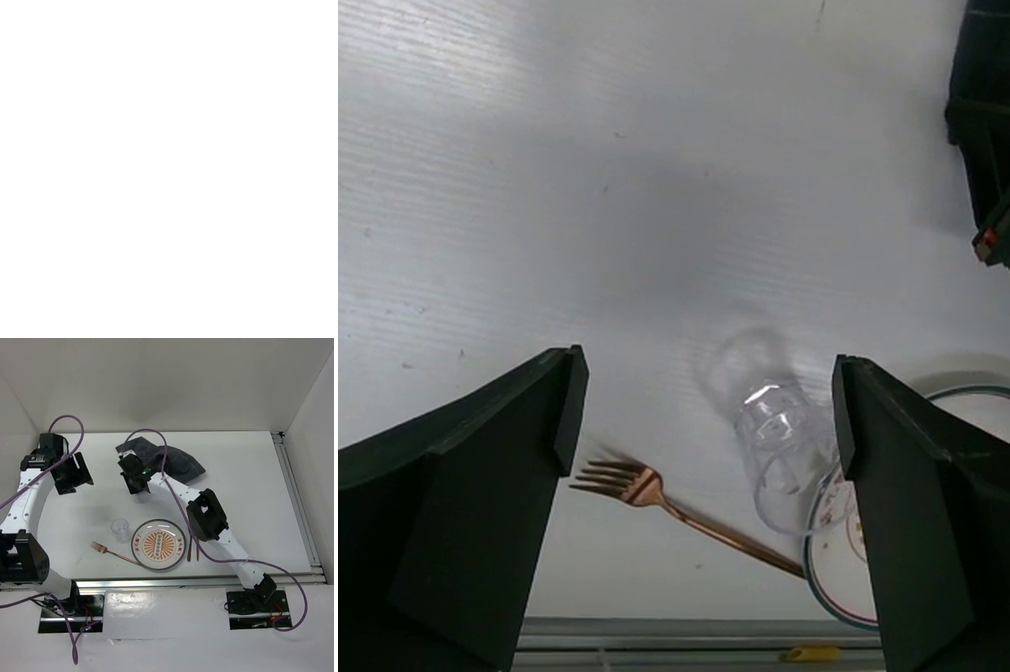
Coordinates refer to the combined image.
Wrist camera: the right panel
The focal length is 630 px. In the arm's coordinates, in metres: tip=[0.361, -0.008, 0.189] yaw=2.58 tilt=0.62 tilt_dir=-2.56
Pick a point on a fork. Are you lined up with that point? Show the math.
Fork: pixel (648, 491)
Where the gripper would land if lowered vertically: (618, 220)
Gap right in the image ≈ 0.010 m
Gap up in the image ≈ -0.165 m
Image right, in the arm's axes = (cos(yaw), sin(yaw)) = (cos(2.58), sin(2.58)) = (-0.846, 0.533)
Image up, in the arm's axes = (-sin(yaw), cos(yaw)) = (-0.533, -0.846)
Move = gap right × image right + gap up × image up = 0.010 × (-0.846, 0.533) + (-0.165) × (-0.533, -0.846) = (0.079, 0.145) m
New position = tip + move = (0.361, -0.008) + (0.079, 0.145) = (0.440, 0.137) m
Length of the move = √(0.079² + 0.145²) = 0.165 m
Lined up (within 0.02 m)? 0.165 ≥ 0.02, so no
